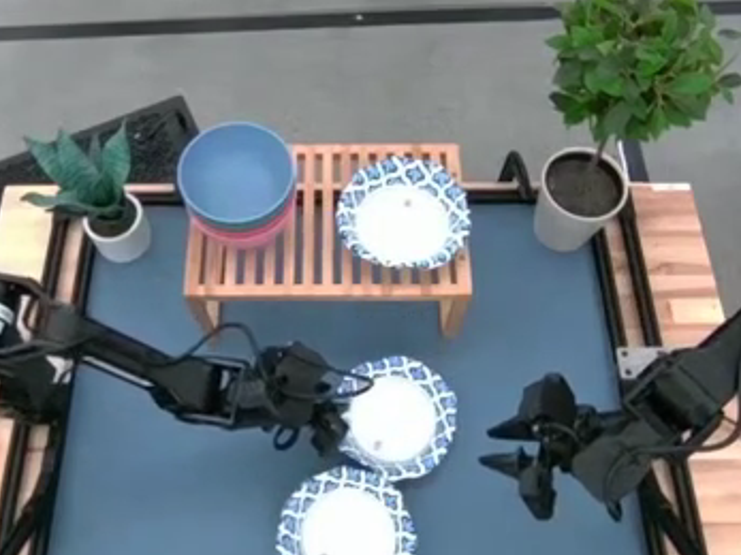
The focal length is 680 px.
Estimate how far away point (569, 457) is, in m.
0.754
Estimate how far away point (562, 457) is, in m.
0.758
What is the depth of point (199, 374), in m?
0.804
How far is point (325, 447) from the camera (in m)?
0.881
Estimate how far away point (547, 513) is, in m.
0.727
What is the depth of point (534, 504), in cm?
72.3
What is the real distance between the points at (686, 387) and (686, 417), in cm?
3.0
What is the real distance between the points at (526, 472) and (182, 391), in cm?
39.3
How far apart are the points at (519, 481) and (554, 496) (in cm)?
4.6
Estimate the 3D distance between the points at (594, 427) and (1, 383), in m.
0.717
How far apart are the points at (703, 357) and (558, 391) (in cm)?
15.0
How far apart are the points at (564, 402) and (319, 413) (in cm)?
31.8
